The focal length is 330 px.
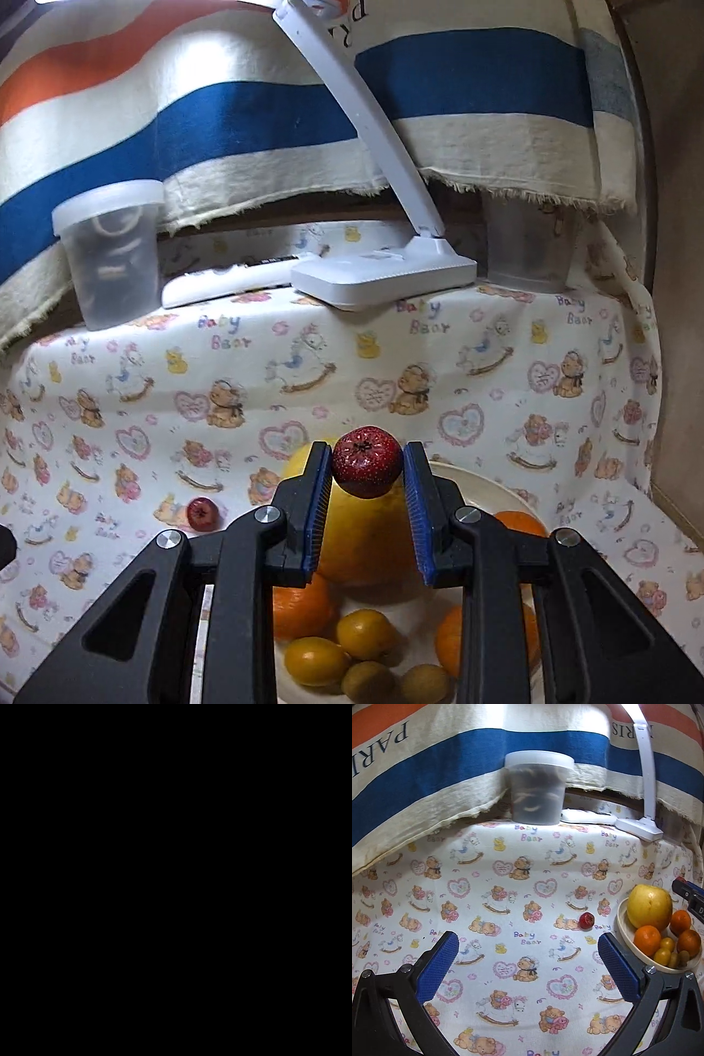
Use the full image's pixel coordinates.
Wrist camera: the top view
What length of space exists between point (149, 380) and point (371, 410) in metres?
0.164

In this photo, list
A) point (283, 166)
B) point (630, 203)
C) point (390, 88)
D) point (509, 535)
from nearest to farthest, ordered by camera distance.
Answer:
1. point (509, 535)
2. point (630, 203)
3. point (390, 88)
4. point (283, 166)

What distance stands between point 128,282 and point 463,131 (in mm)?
258

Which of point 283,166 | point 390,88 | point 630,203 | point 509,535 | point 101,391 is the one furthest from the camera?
point 283,166

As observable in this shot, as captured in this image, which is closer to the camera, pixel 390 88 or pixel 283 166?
pixel 390 88

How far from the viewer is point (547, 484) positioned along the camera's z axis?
21.0 cm

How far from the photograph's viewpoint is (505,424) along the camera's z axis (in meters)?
0.228

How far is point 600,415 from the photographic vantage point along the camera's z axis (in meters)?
0.226

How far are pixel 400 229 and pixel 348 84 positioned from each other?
0.525 feet

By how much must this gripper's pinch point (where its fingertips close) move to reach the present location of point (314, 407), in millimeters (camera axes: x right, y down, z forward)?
(-33, -3, 99)

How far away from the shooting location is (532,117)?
0.446 ft

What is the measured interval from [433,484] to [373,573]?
0.086m

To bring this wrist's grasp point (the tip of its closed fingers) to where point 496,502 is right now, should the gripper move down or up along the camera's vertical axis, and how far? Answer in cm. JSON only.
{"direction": "down", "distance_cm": 6.1}

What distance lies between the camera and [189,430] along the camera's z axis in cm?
22.3

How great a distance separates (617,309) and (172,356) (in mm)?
364

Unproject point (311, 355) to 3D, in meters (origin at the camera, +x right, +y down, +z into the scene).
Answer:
(-0.026, 0.002, 0.216)

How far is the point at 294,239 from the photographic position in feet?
0.984

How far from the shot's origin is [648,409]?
0.669ft

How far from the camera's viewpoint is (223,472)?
0.763ft

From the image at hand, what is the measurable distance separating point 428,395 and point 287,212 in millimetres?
216

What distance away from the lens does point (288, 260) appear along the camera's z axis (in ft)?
0.867

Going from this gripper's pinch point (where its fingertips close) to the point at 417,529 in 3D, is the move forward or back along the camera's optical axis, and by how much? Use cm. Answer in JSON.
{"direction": "back", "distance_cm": 4.7}

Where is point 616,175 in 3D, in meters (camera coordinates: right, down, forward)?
(0.149, -0.104, 0.124)

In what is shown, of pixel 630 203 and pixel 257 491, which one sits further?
pixel 257 491

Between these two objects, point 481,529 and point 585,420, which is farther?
point 585,420

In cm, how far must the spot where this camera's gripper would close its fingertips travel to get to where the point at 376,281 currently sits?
10.6

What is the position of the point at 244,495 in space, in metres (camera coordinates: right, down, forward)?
(-0.084, 0.110, 0.231)
